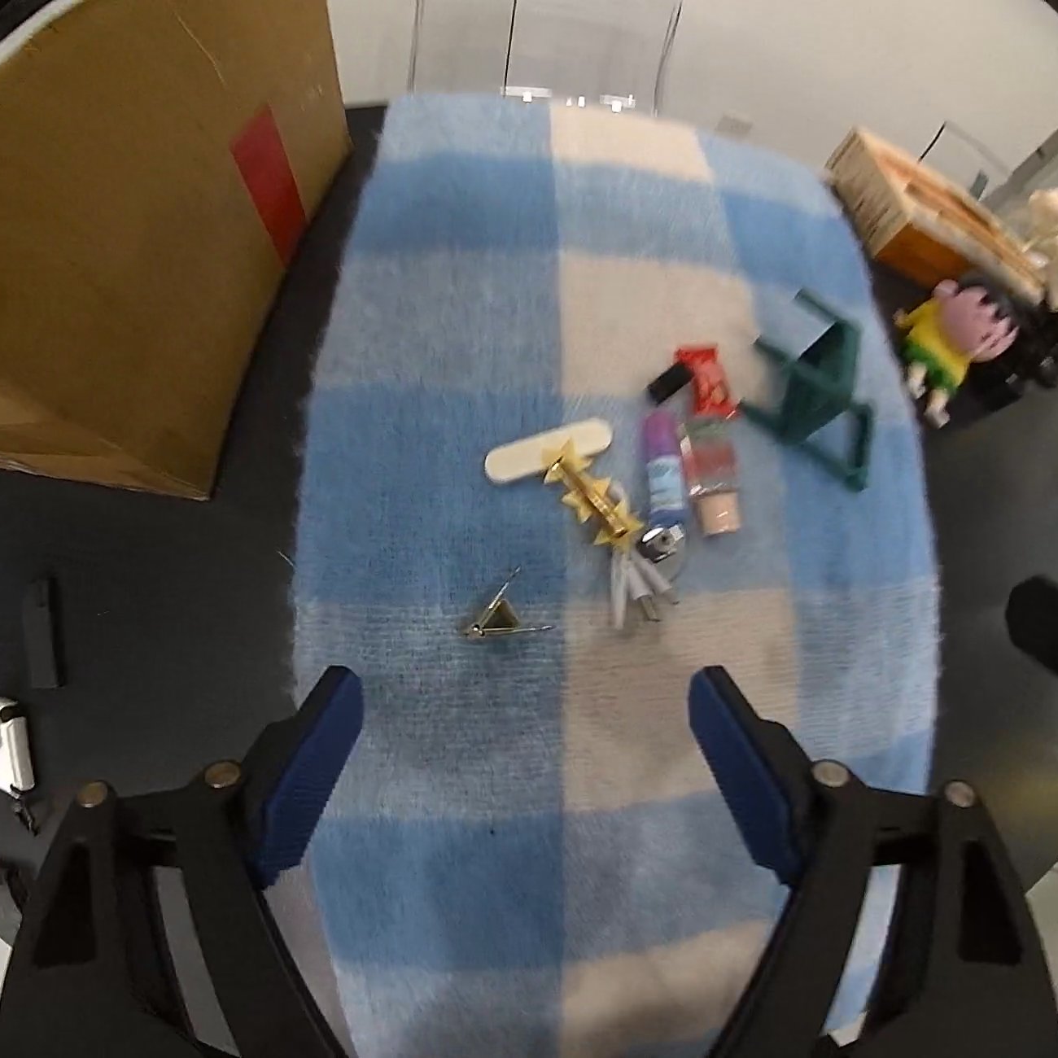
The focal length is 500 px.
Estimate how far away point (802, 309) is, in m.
0.276
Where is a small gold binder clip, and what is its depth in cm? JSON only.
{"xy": [493, 619], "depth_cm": 21.8}
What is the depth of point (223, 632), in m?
0.208
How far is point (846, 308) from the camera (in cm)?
28.3
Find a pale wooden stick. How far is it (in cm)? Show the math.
Location: (515, 459)
Edges: (484, 470), (612, 430)
Size in pixels = √((612 − 484)² + (470 − 430)²) = 134 px
Real size ≈ 6.5 cm
Depth = focal length × real size / size in pixels = 500 × 6.5 / 134 = 24.3 cm
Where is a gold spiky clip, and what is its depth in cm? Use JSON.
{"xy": [591, 500], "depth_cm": 22.1}
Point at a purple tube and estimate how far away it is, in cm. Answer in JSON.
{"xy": [661, 471], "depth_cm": 22.8}
